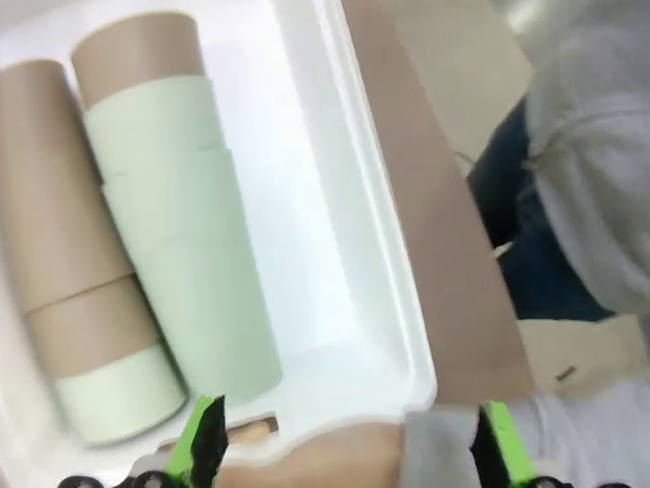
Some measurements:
Looking through the camera, the surface at (553,346) is about 140.4 centimetres away.
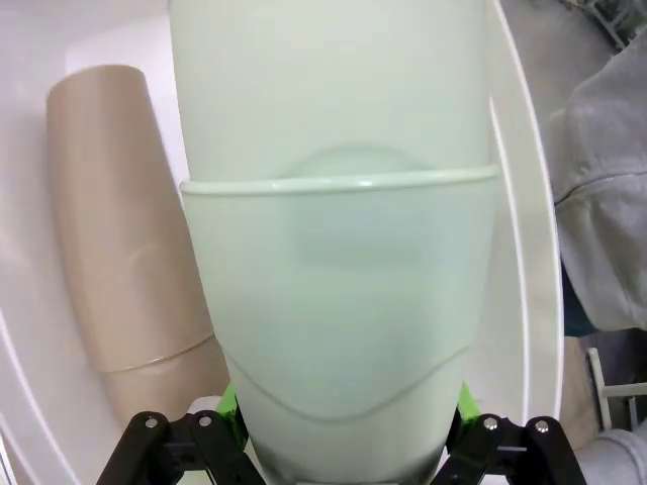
Looking through the camera, the surface at (254,350) is about 6.9 centimetres away.
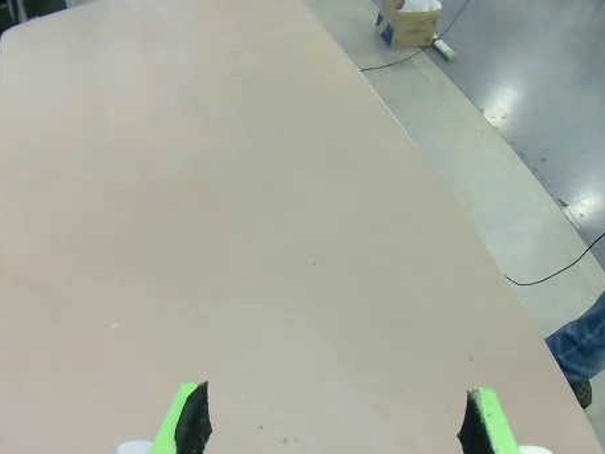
Looking through the camera, the surface at (256,319) is about 48.2 centimetres away.
